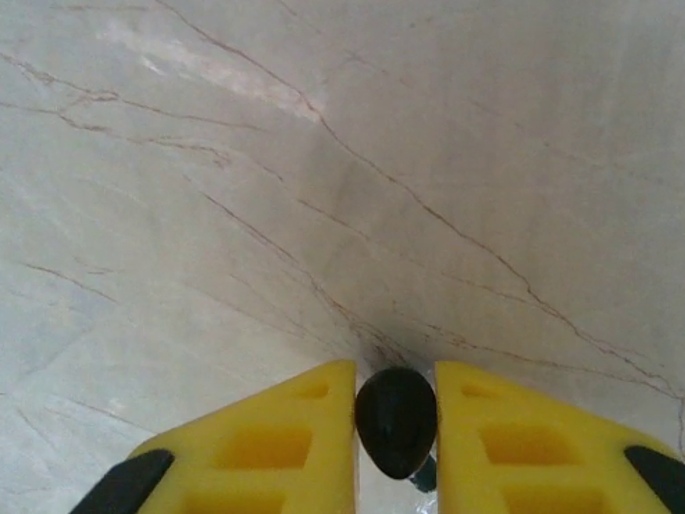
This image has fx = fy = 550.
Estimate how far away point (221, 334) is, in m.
0.099
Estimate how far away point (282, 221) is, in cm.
8.4
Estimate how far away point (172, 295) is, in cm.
9.6
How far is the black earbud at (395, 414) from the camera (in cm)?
8.3
